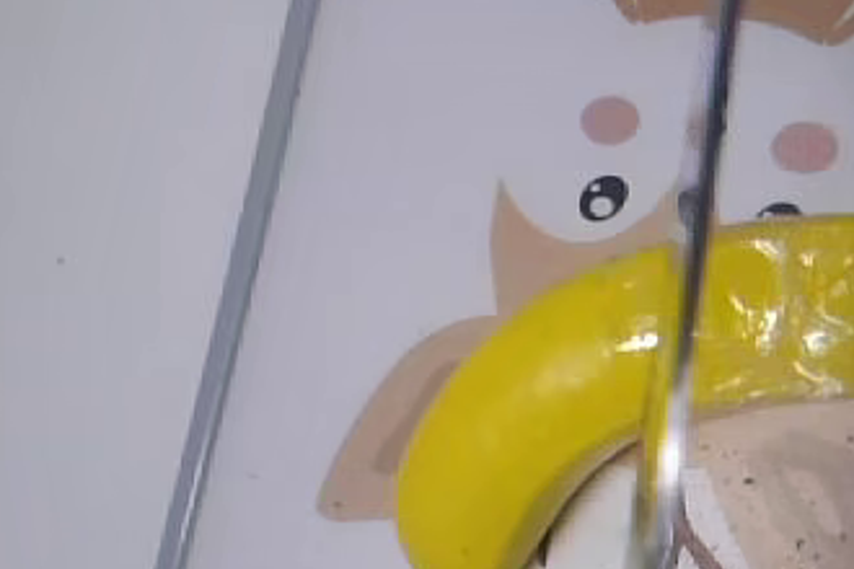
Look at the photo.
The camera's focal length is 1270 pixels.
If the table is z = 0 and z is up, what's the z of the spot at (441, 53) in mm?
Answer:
Its height is 0 millimeters.
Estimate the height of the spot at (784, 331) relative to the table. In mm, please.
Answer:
Its height is 32 millimeters.
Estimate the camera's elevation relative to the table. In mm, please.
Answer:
It's 255 millimeters up.
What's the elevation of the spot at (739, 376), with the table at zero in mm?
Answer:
It's 31 millimeters up.
